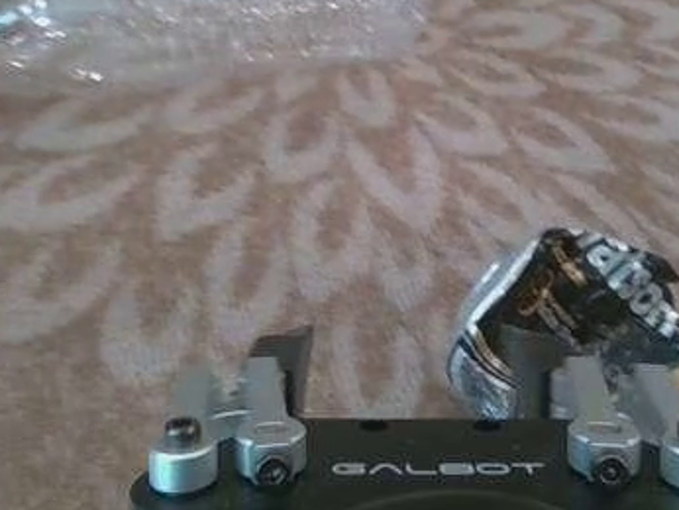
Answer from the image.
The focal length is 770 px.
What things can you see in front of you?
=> Gripper, crumpled packaging, clear plastic, patterned carpet
Who's closer to the camera, the spot at (x=244, y=220) or the crumpled wrapper at (x=570, y=299)?
=> crumpled wrapper at (x=570, y=299)
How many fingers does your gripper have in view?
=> Your gripper has two fingers in view.
0.2 meters: is the spot at (x=375, y=67) farther than that from the camera? Yes or no?
=> yes
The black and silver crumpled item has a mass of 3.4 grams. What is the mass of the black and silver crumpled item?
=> Its mass is 3.4 grams.
What's the 3D distance the crumpled wrapper at (x=570, y=299) to the point at (x=189, y=16)? (in metres)
=> 0.219
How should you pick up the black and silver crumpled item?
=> Pinch it gently but firmly
Depth reading at the point at (x=189, y=16)? (in metres)
=> 0.357
